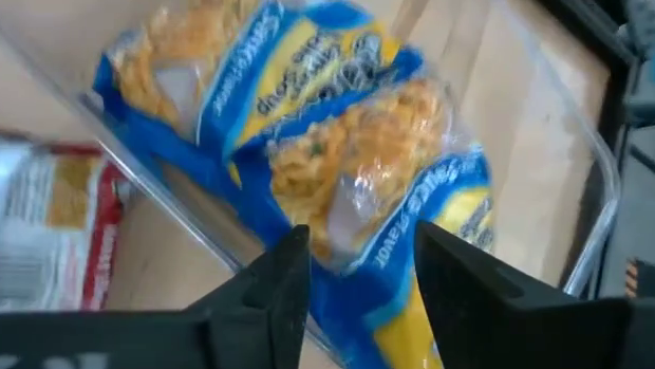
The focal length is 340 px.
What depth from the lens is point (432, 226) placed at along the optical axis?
0.098 m

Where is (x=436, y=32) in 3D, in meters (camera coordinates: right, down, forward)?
(0.083, -0.116, 0.259)

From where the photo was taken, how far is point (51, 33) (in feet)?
0.527

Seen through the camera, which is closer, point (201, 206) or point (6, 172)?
point (6, 172)

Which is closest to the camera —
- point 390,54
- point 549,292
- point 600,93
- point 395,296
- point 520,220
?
point 549,292

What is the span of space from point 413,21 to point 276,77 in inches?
6.31

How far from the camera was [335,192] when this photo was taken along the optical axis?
0.127m

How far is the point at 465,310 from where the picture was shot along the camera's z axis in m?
0.069

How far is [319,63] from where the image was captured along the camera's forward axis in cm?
14.0

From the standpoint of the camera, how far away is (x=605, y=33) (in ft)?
1.113

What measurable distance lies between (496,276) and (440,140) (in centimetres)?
7.4

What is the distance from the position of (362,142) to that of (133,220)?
120 millimetres

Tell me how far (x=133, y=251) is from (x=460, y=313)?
0.154m

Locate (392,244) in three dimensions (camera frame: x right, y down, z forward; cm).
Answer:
(2.3, 2.2, 12.2)

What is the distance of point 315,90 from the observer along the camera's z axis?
0.138 metres

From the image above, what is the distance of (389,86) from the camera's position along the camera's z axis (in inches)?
5.53

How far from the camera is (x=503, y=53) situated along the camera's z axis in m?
0.287

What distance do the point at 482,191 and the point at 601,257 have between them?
249mm

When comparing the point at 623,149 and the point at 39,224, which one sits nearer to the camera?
the point at 39,224

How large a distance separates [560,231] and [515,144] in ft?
0.284

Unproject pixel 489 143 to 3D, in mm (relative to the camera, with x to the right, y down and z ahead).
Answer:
(128, -32, 269)

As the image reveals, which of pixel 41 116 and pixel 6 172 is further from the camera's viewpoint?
pixel 41 116

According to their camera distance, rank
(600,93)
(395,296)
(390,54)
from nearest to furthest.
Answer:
(395,296), (390,54), (600,93)
